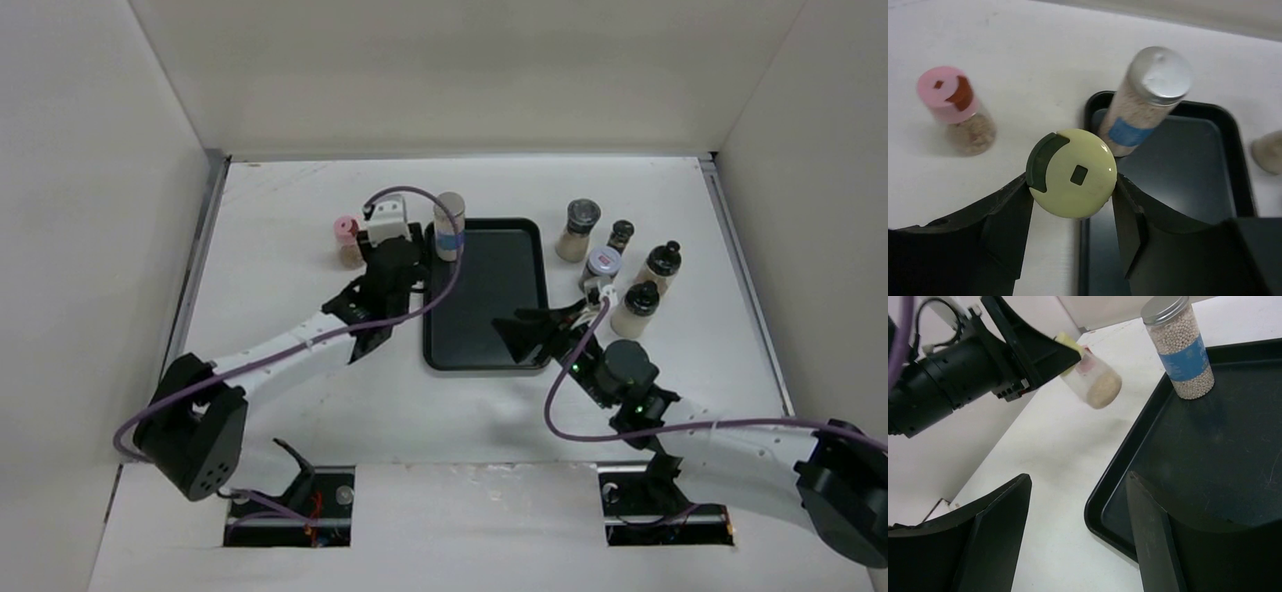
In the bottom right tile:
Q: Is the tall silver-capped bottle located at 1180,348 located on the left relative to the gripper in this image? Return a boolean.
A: false
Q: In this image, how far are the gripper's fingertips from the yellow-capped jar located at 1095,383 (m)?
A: My estimate: 0.204 meters.
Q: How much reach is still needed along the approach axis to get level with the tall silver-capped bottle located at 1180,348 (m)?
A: 0.217 meters in the pointing direction.
